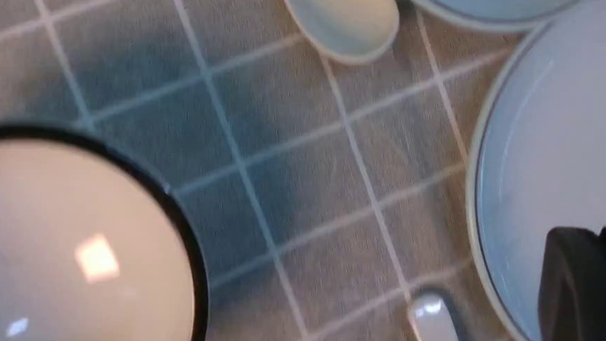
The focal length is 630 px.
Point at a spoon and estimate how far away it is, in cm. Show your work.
Position in the image: (429, 312)
Endpoints: (416, 335), (453, 322)
Size in pixels = sqrt((453 - 416)^2 + (335 - 322)^2) = 39 px
True size ≈ 1.8 cm
Depth = focal length * true size / size in pixels = 630 * 1.8 / 39 = 29.1 cm
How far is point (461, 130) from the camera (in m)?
0.280
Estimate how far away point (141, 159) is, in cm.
24.7
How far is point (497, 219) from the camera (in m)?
0.269
